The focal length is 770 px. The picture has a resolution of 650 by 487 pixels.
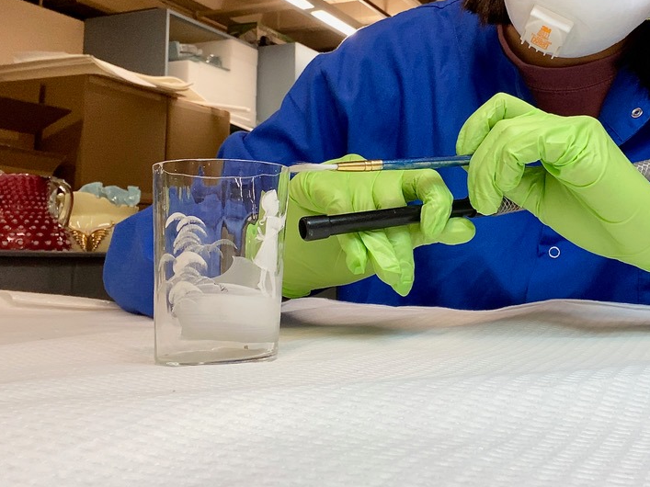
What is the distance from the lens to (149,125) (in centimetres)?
365

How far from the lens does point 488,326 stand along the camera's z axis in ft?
2.44

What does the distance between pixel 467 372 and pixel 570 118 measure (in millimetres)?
319

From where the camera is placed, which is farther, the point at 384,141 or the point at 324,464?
the point at 384,141

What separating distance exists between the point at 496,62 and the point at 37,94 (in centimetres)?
267

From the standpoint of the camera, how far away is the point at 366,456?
33 cm

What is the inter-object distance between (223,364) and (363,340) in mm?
151

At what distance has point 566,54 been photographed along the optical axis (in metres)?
0.98

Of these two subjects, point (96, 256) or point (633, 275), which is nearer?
point (633, 275)

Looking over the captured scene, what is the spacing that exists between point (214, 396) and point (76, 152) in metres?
3.03

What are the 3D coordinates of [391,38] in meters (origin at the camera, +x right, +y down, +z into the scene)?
(0.10, -0.31, 1.15)

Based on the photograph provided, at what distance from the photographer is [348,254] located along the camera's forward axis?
74 centimetres

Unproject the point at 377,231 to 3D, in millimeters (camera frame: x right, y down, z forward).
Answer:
(51, -12, 746)

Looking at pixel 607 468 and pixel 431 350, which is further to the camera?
pixel 431 350

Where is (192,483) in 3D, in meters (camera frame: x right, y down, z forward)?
(-0.05, 0.09, 0.30)

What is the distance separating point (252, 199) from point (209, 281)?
0.07 metres

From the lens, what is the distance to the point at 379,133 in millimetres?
1140

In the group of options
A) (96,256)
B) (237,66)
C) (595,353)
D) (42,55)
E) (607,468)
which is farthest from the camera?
(237,66)

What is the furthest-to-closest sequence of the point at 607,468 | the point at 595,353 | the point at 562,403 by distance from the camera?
the point at 595,353 > the point at 562,403 > the point at 607,468

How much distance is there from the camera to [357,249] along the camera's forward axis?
0.74 metres

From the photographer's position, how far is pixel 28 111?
112 inches

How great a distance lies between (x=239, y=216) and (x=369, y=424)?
24 cm

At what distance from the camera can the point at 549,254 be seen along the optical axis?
3.30 feet
